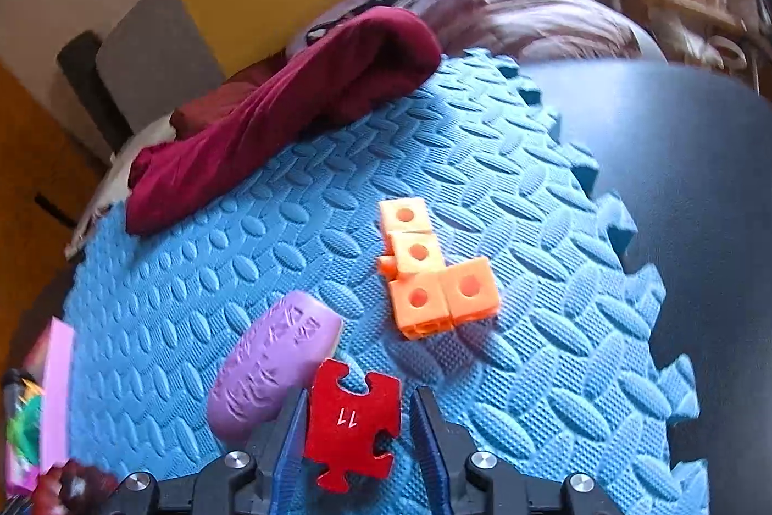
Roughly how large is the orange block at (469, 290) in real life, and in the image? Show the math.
Actual span ≈ 2.2 cm
Endpoints: (462, 262), (478, 319)
Apparent span = sqrt((478 - 462)^2 + (319 - 262)^2) = 59 px
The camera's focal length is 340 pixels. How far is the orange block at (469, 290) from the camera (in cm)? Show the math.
Distance = focal length * actual span / apparent span = 340 * 2.2 / 59 = 12.7 cm
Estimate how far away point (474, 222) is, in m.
0.152
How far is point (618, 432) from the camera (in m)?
0.090
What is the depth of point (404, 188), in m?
0.177
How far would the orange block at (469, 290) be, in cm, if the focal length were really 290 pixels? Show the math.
Distance = focal length * actual span / apparent span = 290 * 2.2 / 59 = 10.8 cm
